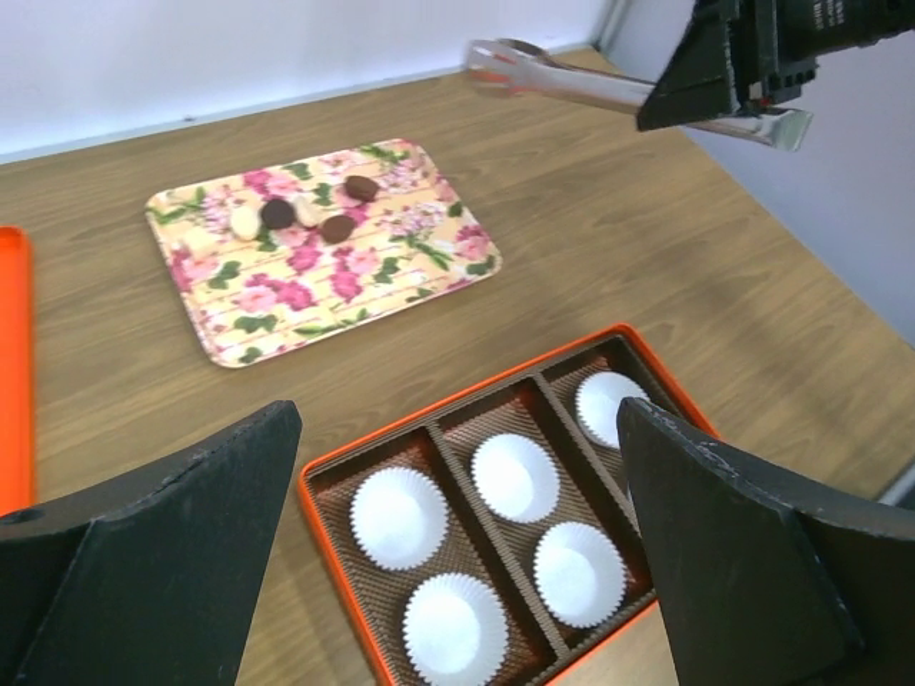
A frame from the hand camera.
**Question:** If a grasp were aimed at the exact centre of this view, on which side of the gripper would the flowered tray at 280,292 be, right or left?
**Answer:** Left

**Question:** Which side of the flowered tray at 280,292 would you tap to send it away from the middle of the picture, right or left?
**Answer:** Right

